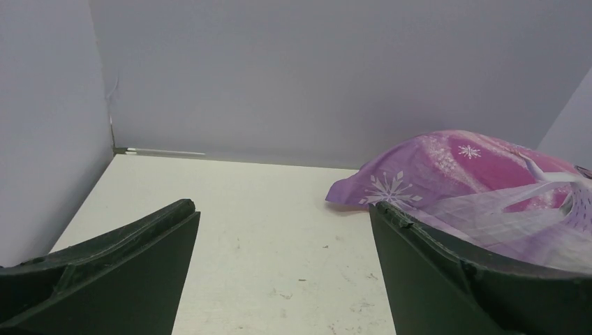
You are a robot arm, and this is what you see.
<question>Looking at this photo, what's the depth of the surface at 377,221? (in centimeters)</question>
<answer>About 14.0 cm from the camera.</answer>
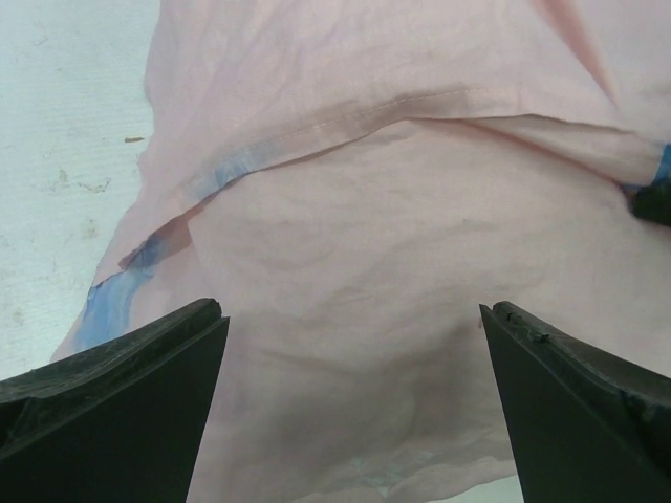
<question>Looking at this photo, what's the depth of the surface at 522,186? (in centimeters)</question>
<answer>About 17.1 cm from the camera.</answer>
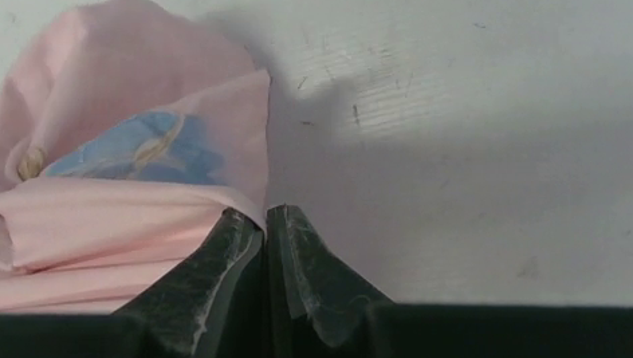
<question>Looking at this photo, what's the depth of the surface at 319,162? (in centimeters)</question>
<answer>About 35.6 cm from the camera.</answer>
